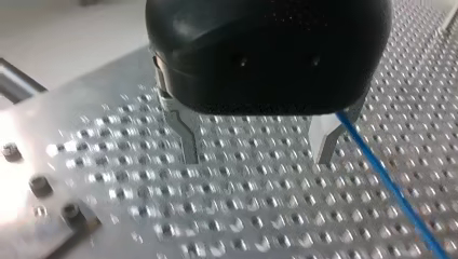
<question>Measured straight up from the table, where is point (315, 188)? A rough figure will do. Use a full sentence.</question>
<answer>Relative to the table, the height of point (315, 188) is 0 cm.</answer>
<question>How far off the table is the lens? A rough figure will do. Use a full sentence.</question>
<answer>The camera is 18 cm above the table.</answer>
